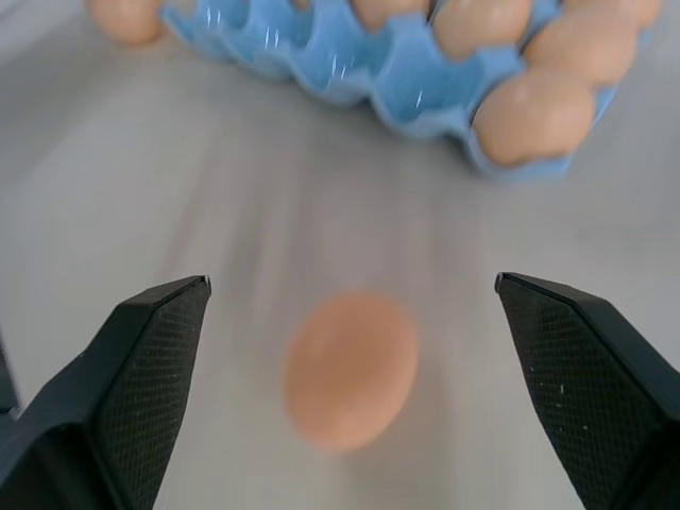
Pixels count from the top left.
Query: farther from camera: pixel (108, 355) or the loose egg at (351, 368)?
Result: The loose egg at (351, 368)
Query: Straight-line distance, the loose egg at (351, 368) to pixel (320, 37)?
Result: 6.2 inches
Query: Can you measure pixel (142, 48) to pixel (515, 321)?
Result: 11.9 inches
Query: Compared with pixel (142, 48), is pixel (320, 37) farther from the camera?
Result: No
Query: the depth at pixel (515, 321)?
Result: 3.7 inches
